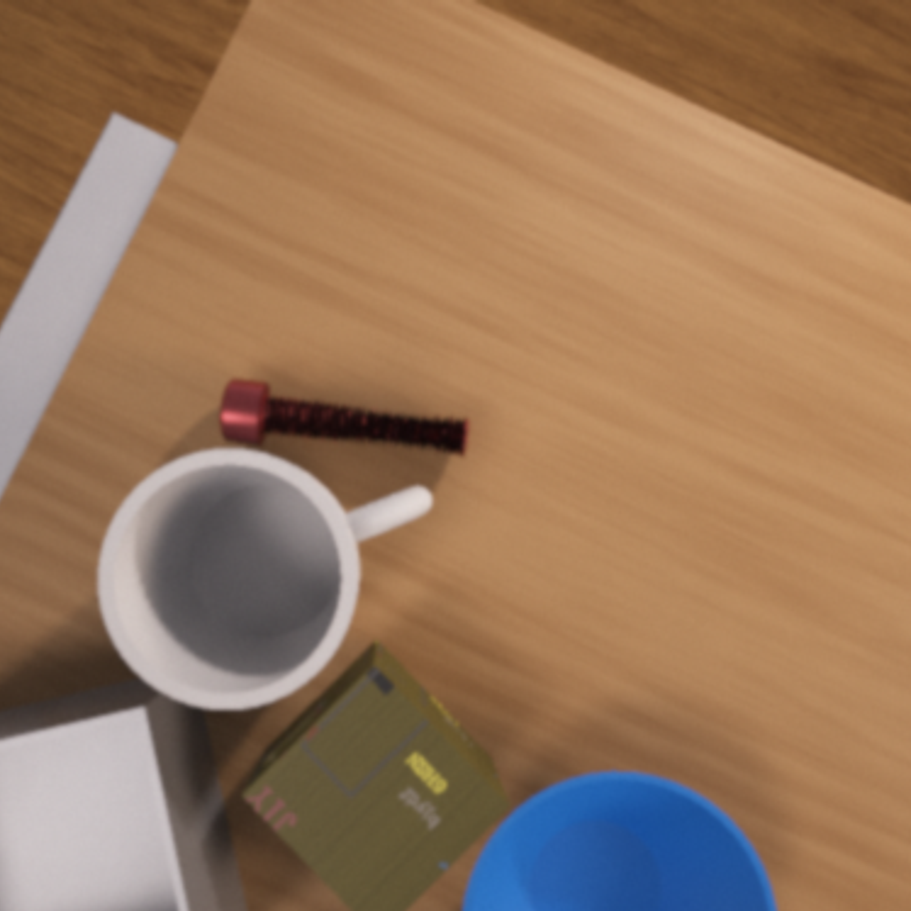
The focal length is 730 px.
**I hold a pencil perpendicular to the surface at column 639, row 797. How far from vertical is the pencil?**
~48 degrees

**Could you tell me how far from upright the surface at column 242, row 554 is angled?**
~90 degrees

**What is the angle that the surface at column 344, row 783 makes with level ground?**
~0 degrees

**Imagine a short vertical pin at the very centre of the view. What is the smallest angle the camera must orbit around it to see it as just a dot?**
~6 degrees

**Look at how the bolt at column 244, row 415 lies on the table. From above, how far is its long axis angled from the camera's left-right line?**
~6 degrees

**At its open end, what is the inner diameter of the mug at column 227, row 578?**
~2.7 inches

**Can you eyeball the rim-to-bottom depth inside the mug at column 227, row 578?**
~2.7 inches

